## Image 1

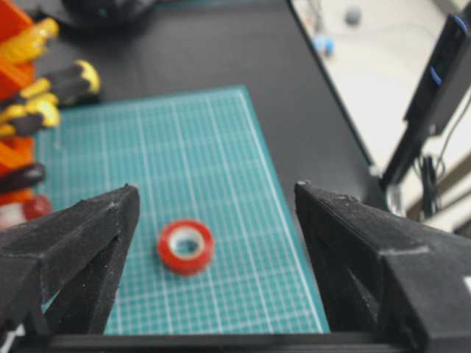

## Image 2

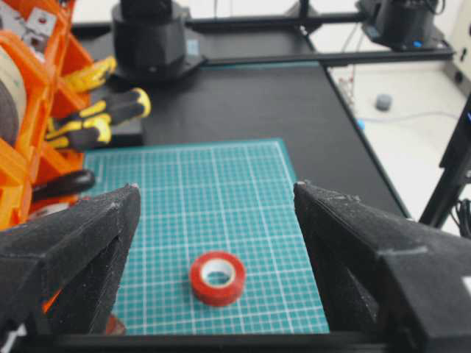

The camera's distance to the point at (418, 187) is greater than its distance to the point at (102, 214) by 1646 millimetres.
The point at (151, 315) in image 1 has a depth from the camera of 484 millimetres.
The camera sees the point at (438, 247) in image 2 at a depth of 97 millimetres.
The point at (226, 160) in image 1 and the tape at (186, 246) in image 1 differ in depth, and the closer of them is the tape at (186, 246) in image 1.
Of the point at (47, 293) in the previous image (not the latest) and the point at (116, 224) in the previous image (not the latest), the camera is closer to the point at (47, 293) in the previous image (not the latest).
